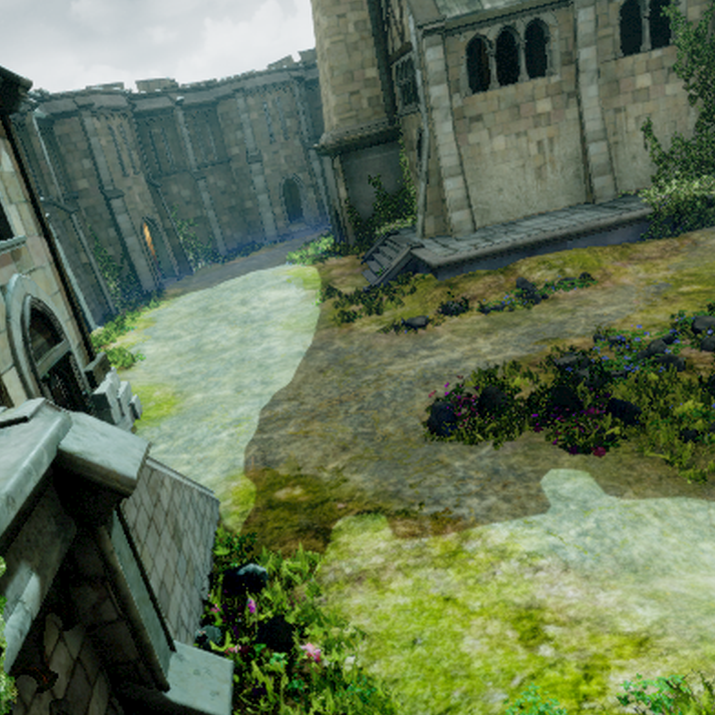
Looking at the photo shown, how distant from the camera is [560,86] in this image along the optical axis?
2114 centimetres

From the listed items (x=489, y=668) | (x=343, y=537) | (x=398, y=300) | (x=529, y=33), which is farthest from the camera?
(x=529, y=33)

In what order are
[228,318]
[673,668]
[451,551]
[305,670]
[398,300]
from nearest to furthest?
[673,668], [305,670], [451,551], [398,300], [228,318]

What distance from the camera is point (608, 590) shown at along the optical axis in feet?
21.9

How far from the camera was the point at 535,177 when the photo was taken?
21622 mm

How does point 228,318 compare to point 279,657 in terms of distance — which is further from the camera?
point 228,318

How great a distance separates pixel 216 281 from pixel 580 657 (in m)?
26.7

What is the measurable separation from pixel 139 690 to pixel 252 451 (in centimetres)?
676

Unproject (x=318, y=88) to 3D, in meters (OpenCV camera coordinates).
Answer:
(-2.98, -18.29, 40.52)

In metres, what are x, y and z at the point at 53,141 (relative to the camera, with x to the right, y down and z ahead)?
(-14.82, -10.47, 26.96)

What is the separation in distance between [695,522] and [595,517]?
112 cm

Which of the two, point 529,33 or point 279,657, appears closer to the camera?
point 279,657

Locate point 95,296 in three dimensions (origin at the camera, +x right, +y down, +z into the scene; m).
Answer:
(-12.45, -2.88, 26.25)

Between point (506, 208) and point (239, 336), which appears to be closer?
point (239, 336)

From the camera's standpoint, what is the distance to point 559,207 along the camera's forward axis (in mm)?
21946

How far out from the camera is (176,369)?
55.6 feet

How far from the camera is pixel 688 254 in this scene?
17773 millimetres

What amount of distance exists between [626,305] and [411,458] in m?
7.97

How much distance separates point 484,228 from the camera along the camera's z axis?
2144cm

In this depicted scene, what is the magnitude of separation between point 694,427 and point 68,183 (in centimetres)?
2836

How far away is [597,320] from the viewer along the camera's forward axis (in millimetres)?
14493

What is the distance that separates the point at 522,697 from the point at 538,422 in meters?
5.52

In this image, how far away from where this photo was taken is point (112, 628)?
14.3ft
